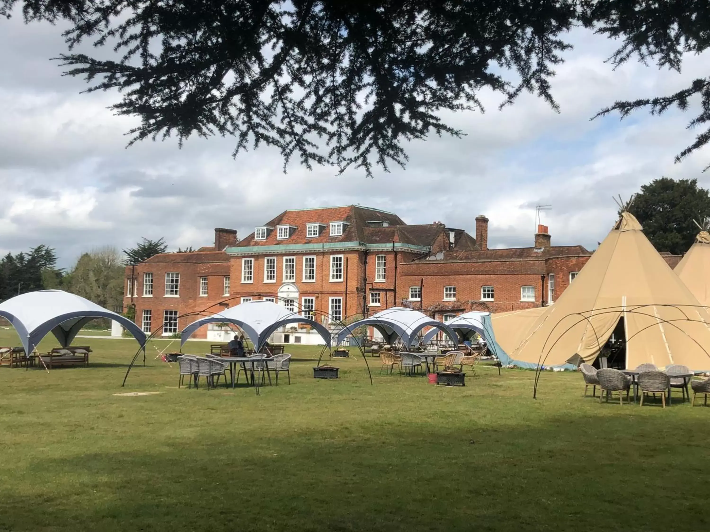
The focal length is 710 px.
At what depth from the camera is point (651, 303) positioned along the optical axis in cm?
2086

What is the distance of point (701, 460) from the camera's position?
923cm

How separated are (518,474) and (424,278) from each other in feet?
116

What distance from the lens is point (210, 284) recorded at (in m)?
53.1

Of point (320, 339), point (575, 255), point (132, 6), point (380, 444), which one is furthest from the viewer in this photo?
point (320, 339)

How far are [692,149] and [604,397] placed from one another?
12634 mm

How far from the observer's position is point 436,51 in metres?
5.38

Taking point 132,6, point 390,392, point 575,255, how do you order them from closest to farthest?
1. point 132,6
2. point 390,392
3. point 575,255

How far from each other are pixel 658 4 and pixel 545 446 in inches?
260

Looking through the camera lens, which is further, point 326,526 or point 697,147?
point 326,526

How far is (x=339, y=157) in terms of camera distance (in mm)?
5918

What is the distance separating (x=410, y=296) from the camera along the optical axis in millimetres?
44156

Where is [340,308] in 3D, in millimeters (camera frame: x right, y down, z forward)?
(-926, 2764, 46125)

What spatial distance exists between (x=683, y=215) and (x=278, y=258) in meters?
28.8

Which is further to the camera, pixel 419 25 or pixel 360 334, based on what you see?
pixel 360 334

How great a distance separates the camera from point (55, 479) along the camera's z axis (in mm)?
7555

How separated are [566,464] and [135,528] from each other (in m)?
5.34

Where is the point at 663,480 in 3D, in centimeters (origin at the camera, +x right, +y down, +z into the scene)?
(348, 243, 805)

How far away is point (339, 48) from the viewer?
5469mm

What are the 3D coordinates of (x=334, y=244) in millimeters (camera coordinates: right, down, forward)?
(-1329, -1406, 46281)

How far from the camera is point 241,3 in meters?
4.91

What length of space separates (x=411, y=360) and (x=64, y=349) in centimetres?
1173

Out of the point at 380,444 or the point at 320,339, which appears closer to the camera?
the point at 380,444
